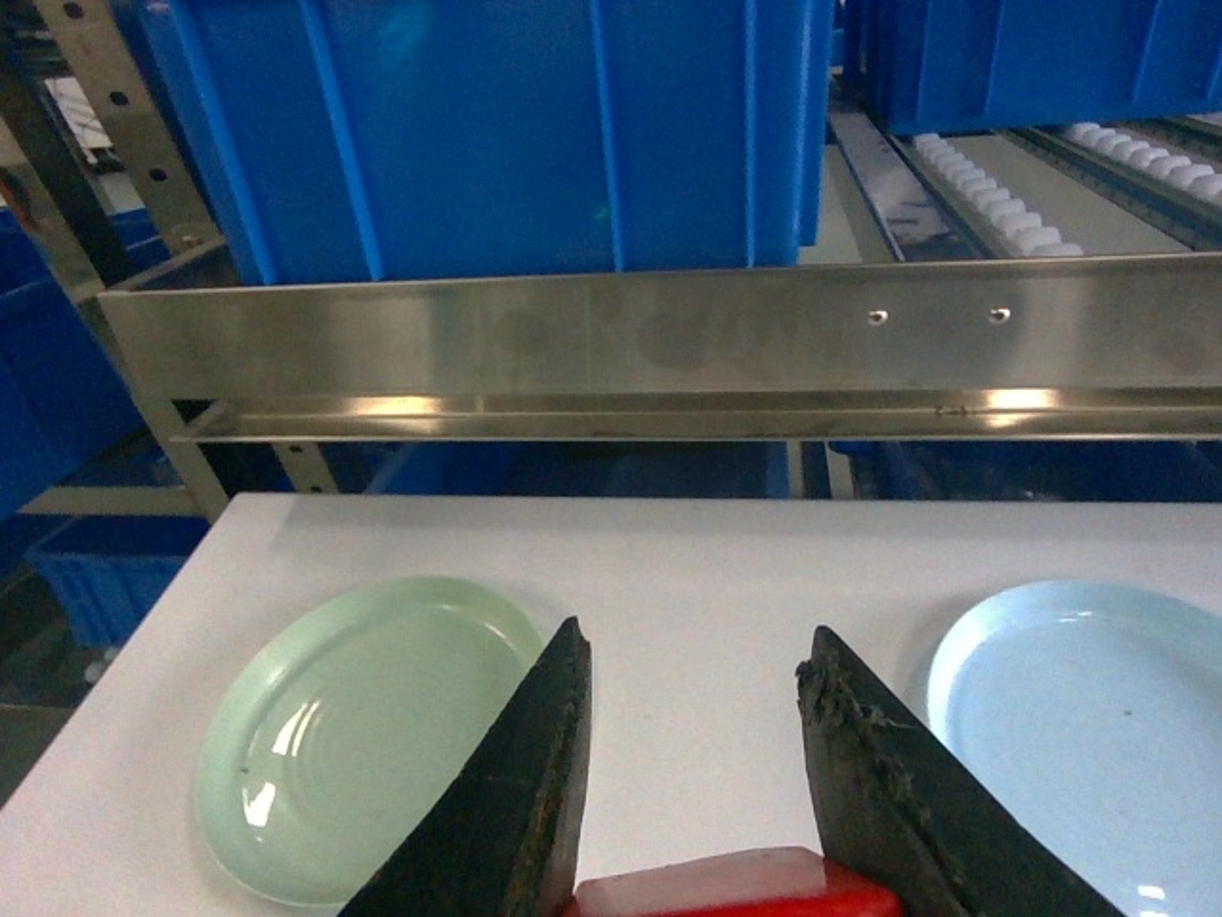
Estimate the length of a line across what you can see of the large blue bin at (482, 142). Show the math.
Physical size ≈ 31.3 cm
Edges: (189, 142), (806, 142)
Size in the image = 806 − 189 = 617 px
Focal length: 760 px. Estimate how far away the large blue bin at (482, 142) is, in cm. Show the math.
Depth = focal length × physical size / size in the image = 760 × 31.3 / 617 = 38.6 cm
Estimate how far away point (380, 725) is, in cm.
40.3
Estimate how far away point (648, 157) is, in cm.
35.7
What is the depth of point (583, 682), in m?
0.09
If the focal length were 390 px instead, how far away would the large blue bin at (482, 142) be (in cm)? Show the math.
Depth = focal length × physical size / size in the image = 390 × 31.3 / 617 = 19.8 cm
